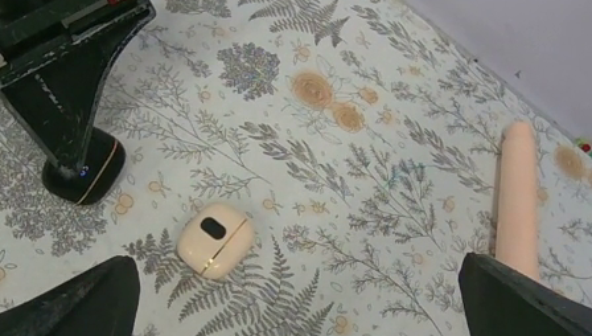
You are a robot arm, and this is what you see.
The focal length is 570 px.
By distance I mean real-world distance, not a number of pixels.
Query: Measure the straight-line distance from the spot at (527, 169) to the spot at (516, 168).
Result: 0.01 m.
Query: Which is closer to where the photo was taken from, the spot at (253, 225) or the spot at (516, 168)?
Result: The spot at (253, 225).
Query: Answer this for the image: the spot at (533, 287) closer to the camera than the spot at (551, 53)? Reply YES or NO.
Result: YES.
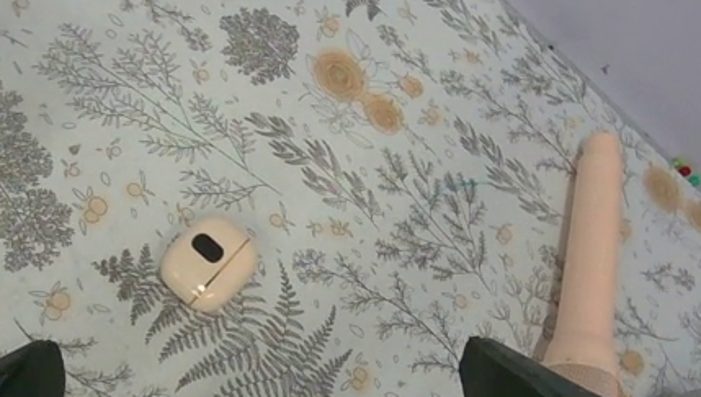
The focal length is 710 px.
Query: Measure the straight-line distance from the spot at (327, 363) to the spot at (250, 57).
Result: 0.21 m.
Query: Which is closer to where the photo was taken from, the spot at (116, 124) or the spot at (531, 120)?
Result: The spot at (116, 124).
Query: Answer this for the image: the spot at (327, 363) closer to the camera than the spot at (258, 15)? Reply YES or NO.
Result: YES.
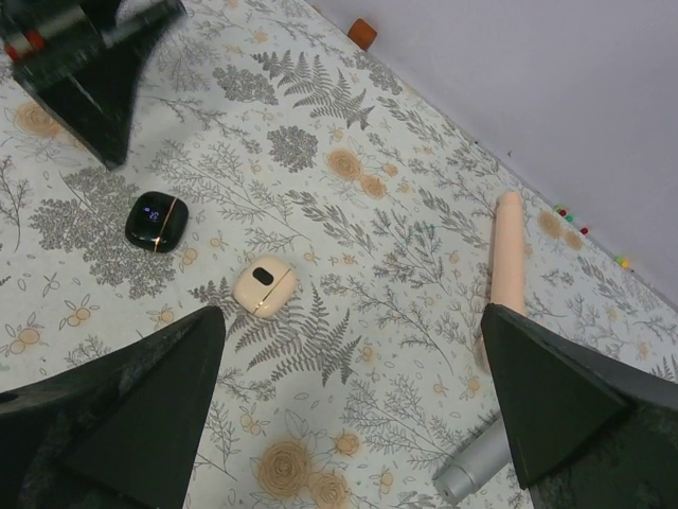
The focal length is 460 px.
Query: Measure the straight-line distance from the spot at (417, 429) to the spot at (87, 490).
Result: 0.37 m.
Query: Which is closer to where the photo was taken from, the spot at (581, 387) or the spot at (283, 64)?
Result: The spot at (581, 387).
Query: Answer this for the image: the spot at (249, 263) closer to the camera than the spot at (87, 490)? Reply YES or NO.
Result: NO.
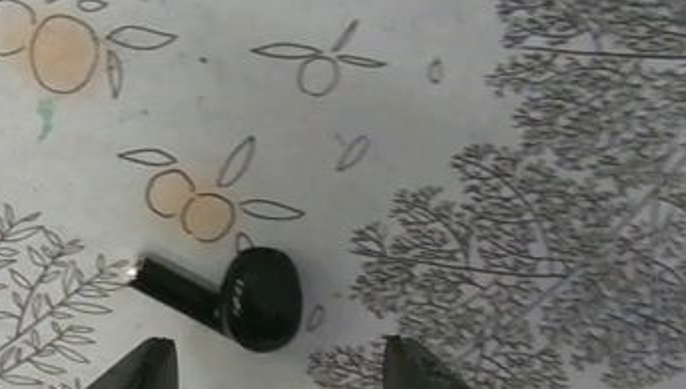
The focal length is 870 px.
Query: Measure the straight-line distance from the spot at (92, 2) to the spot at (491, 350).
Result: 0.10 m.
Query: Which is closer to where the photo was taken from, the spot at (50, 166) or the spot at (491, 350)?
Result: The spot at (50, 166).
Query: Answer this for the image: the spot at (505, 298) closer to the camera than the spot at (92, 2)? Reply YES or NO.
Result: NO.
